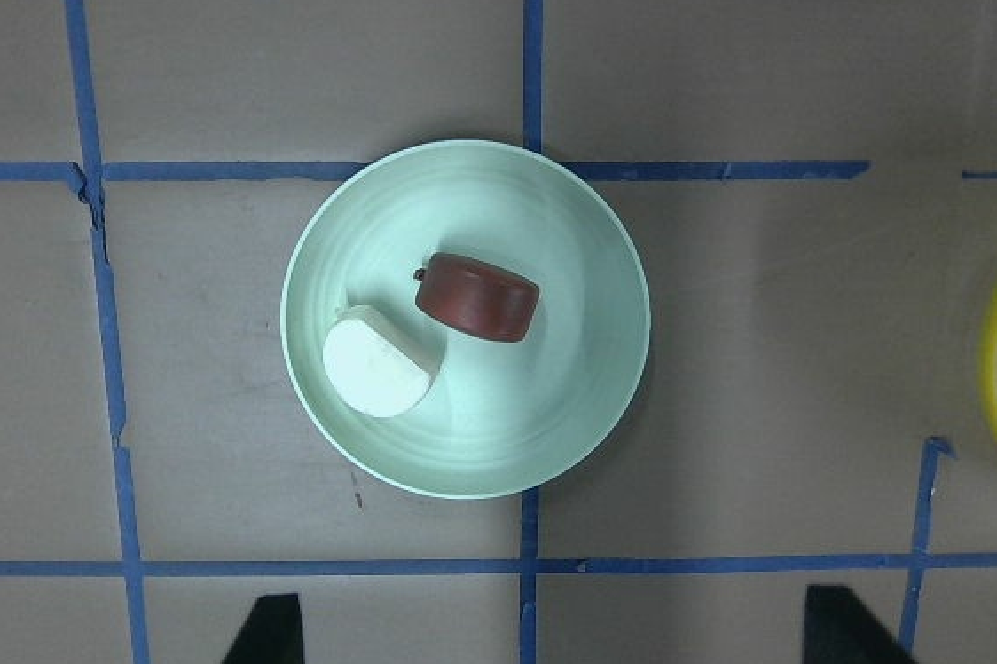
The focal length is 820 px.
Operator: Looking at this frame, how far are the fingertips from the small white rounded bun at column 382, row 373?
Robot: Distance is 28.5 centimetres.
